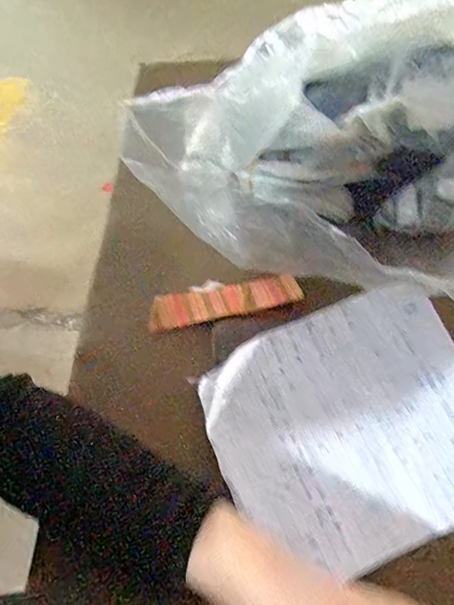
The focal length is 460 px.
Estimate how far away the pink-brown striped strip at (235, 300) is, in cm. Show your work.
Endpoints: (150, 316), (298, 284)
Actual size ≈ 13.5 cm
Size in the image = √((298 − 150)² + (316 − 284)²) = 151 px
Distance = focal length × actual size / size in the image = 460 × 13.5 / 151 = 41.1 cm
